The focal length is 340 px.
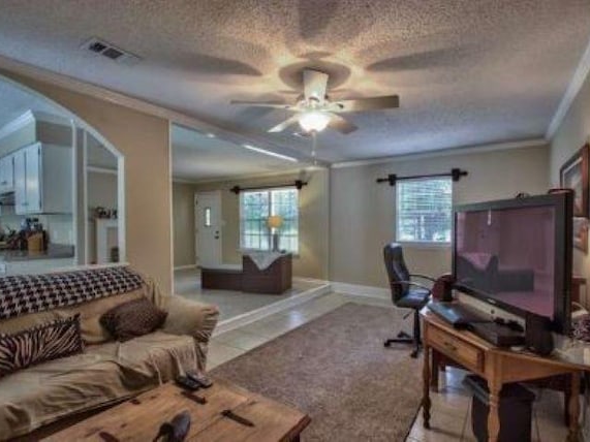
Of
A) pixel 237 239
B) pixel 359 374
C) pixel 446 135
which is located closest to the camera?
pixel 359 374

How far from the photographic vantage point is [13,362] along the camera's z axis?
6.19ft

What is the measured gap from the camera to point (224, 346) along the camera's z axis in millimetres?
3433

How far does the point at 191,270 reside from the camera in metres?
8.19

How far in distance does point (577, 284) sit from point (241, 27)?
8.72ft

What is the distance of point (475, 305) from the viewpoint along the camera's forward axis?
6.91 feet

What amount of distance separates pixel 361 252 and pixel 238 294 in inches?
84.5

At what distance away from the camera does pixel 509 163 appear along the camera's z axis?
453 cm

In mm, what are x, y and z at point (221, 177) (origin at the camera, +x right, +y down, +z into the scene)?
(-1657, -994, 7820)

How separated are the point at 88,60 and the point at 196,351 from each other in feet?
6.81

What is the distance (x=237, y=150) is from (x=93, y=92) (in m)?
2.46

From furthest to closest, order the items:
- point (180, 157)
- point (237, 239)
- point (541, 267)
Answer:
1. point (237, 239)
2. point (180, 157)
3. point (541, 267)

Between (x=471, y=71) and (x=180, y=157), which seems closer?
(x=471, y=71)

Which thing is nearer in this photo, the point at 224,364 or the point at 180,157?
the point at 224,364

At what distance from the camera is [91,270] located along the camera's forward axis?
2.68 metres

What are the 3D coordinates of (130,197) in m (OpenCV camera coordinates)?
(-1.40, -0.20, 2.96)

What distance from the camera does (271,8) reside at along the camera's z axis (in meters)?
1.67

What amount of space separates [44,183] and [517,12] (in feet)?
13.9

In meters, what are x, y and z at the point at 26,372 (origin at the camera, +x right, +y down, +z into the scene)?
(-1.45, 0.82, 1.88)

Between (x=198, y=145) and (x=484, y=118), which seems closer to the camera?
(x=484, y=118)

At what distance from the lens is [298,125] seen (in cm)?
309

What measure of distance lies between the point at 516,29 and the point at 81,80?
2.86m

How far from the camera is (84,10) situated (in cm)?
173
